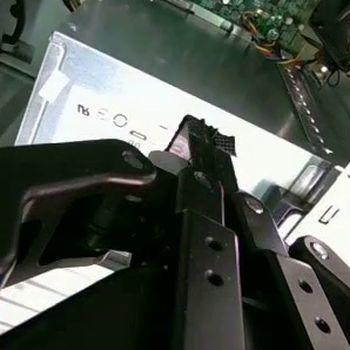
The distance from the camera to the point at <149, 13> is 277 mm.
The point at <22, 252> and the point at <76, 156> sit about 24 mm from each other.
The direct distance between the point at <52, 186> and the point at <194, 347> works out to 43 mm.
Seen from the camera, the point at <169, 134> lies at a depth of 216 mm.
